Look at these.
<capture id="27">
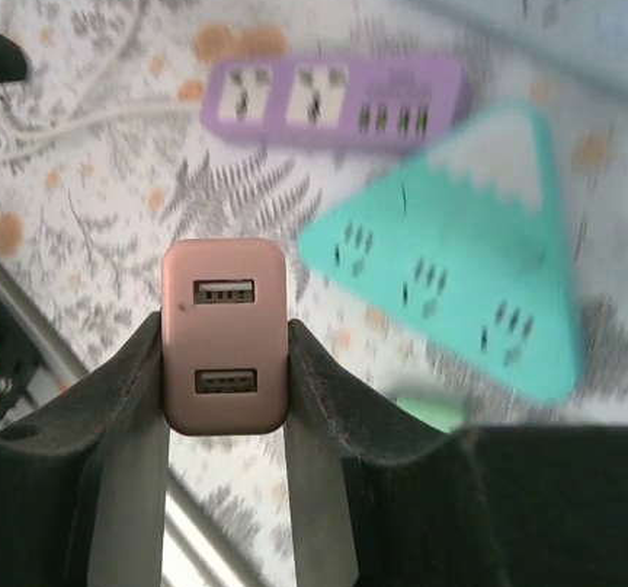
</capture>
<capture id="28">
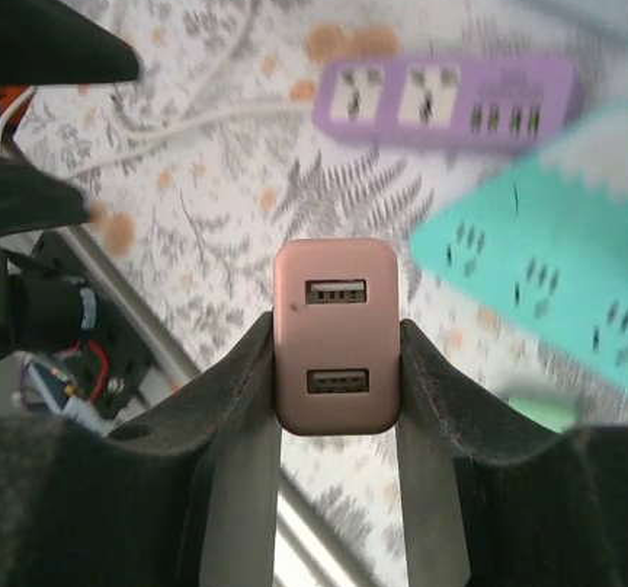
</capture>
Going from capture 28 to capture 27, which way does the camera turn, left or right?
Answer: right
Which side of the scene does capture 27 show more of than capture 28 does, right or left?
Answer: right
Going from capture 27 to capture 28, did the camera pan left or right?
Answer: left
